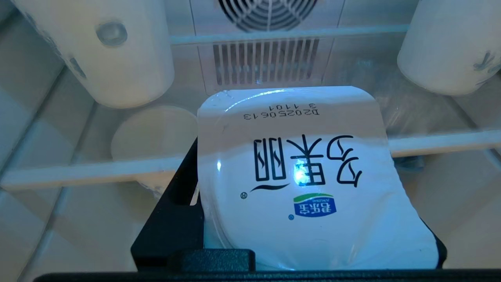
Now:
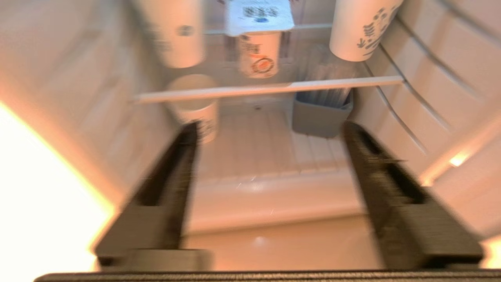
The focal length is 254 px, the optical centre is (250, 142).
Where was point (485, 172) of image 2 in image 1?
out of view
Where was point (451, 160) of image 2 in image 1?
out of view
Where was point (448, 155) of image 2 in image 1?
out of view
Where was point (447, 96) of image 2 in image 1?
out of view
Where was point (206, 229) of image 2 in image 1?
out of view
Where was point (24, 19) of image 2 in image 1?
out of view
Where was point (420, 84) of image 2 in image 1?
out of view
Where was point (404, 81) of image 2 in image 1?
out of view
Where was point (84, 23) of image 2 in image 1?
out of view
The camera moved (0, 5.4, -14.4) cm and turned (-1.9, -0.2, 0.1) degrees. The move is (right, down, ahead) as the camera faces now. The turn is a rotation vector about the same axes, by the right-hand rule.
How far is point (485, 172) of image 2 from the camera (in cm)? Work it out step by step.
In image 1: out of view, so can't triangulate
Depth by eye ~ 19.7 cm
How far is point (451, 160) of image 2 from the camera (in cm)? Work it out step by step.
In image 1: out of view, so can't triangulate
Depth by eye ~ 22.8 cm
